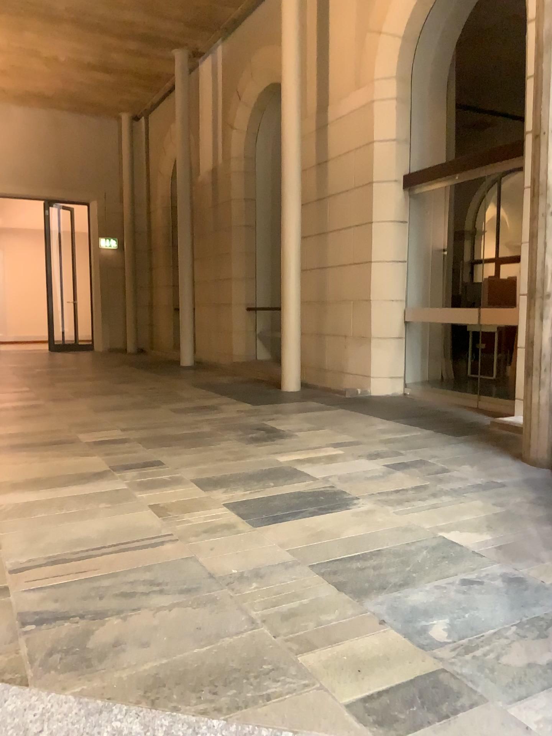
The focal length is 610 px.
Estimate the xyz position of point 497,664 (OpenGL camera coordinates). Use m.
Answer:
(0.55, -0.75, -1.50)

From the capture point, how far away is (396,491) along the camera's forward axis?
2912mm

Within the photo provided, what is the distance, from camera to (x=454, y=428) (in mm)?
4305

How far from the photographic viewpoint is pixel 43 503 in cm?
273

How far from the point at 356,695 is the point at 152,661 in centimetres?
51

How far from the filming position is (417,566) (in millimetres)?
2076

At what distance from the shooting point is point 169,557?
2152mm

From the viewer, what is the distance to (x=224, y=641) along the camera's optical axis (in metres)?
1.62

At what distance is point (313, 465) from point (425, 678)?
1.98 m

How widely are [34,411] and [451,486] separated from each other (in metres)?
3.38

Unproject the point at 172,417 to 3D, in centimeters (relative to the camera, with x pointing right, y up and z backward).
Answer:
(-79, -44, -477)

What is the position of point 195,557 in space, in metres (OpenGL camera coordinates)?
(-0.28, -0.70, -2.16)

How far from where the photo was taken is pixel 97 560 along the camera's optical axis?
2123 mm

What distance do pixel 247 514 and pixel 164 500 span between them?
426 millimetres

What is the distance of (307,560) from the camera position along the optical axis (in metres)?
2.13

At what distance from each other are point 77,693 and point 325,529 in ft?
4.01

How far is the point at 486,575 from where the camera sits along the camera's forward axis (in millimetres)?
2008
